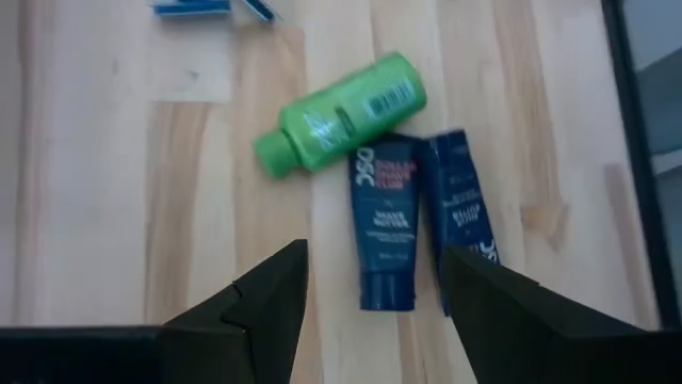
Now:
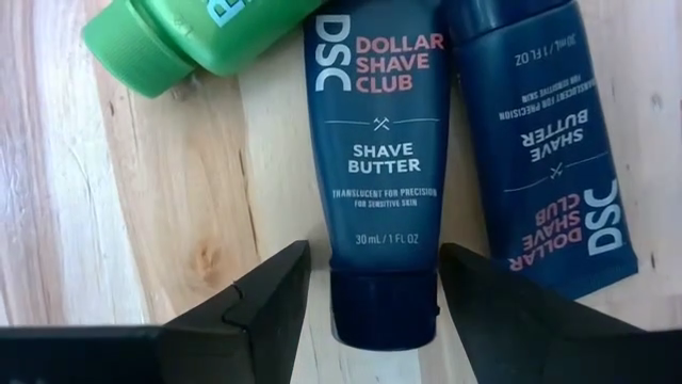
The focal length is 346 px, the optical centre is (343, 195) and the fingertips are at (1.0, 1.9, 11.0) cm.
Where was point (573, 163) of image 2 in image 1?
[475, 229]
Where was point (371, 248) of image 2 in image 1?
[383, 262]
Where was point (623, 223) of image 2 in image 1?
[498, 261]
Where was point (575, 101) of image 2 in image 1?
[474, 200]
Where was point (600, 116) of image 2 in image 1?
[484, 209]
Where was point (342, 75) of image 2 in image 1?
[369, 177]
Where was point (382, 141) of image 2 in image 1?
[388, 210]
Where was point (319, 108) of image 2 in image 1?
[357, 192]
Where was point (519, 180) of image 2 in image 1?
[450, 234]
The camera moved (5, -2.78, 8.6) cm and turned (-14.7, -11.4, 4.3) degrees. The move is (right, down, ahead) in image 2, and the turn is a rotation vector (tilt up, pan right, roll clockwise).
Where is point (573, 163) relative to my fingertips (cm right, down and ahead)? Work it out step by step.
Match in image 1: (475, 229)
Lens distortion: small
Corrected for the turn = (475, 229) rotated by (14.7, 11.4, -4.3) degrees = (563, 124)
Shift in y = 124 - 163 = -39 px
Pixels from centre = 124 - 195 = -71 px
Depth = (focal length * move down - pixels from centre * move ahead) / shift = (346 * (-2.78) - (-71) * 8.6) / (-39) = (-961.88 - (-610.6)) / (-39) = -351.28 / (-39) = 9.0 cm
Right of the camera = (x - centre x) * depth / focal length = (573 - 343) * 9.0 / 346 = 6.0 cm
Down from the camera = (y - centre y) * depth / focal length = (163 - 195) * 9.0 / 346 = -0.8 cm
From the fingertips = (right, down, depth) - fingertips = (6.0, -0.8, 9.0) - (1.0, 1.9, 11.0) = (5.0, -2.7, -2.0) cm
Between the fingers? no
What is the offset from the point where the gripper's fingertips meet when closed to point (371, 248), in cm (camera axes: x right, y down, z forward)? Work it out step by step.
Match in image 1: (383, 262)
Lens distortion: small
Corrected for the turn = (383, 262) rotated by (14.7, 11.4, -4.3) degrees = (456, 167)
Shift in x = 456 - 371 = 85 px
Pixels from centre = 456 - 343 = 113 px
Depth = (focal length * move right - pixels from centre * move ahead) / shift = (346 * 5 - 113 * 8.6) / 85 = (1730 - 971.8) / 85 = 758.2 / 85 = 8.9 cm
Right of the camera = (x - centre x) * depth / focal length = (371 - 343) * 8.9 / 346 = 0.7 cm
Down from the camera = (y - centre y) * depth / focal length = (248 - 195) * 8.9 / 346 = 1.4 cm
From the fingertips = (right, down, depth) - fingertips = (0.7, 1.4, 8.9) - (1.0, 1.9, 11.0) = (-0.3, -0.5, -2.1) cm
Between the fingers? maybe
